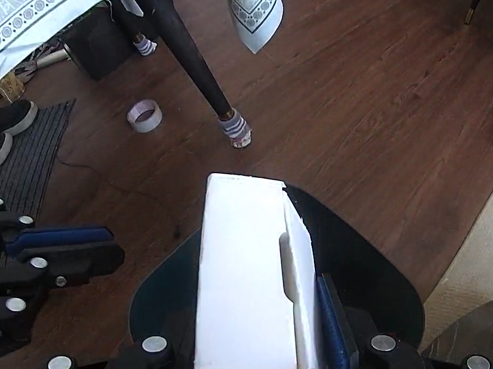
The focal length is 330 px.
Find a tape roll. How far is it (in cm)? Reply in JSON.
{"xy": [143, 117], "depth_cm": 76.4}
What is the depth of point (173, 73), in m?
0.858
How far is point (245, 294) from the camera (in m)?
0.086
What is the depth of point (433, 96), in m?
0.712
